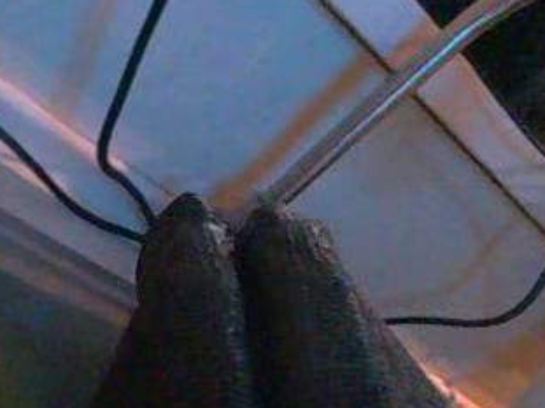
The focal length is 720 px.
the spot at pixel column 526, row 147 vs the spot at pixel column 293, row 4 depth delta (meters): 0.101
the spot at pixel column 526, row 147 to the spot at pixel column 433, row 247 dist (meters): 0.114
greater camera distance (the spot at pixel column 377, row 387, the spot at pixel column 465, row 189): spot at pixel column 465, row 189
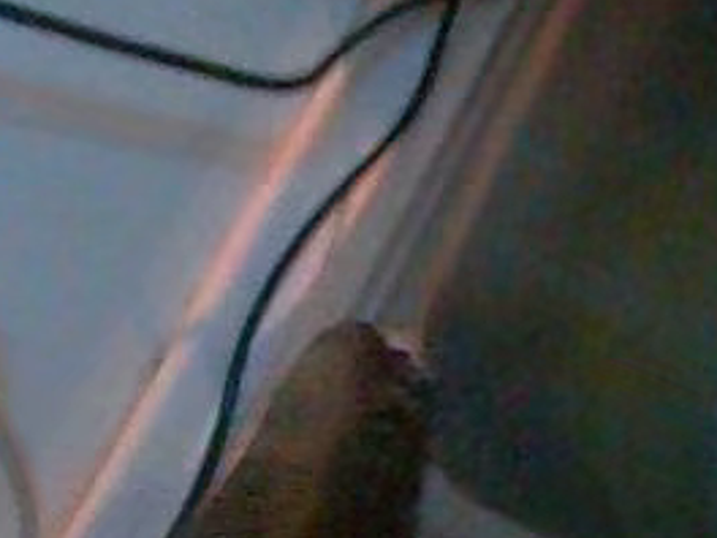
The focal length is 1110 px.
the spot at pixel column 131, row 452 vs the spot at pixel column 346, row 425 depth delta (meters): 0.369
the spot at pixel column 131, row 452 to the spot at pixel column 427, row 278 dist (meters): 0.145
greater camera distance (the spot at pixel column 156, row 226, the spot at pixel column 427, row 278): spot at pixel column 156, row 226
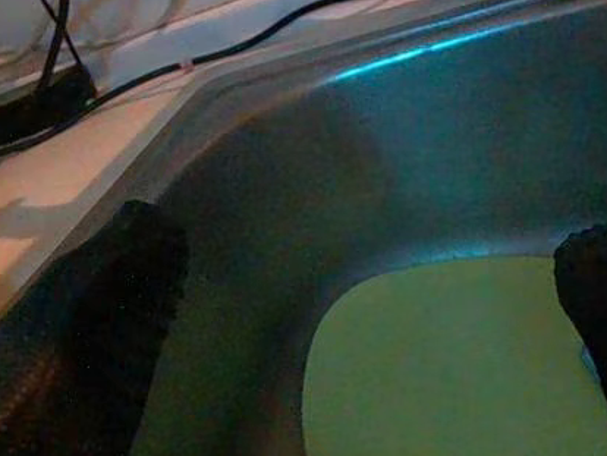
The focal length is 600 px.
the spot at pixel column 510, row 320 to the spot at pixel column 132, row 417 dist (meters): 0.313
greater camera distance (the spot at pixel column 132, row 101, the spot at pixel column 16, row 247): spot at pixel column 132, row 101
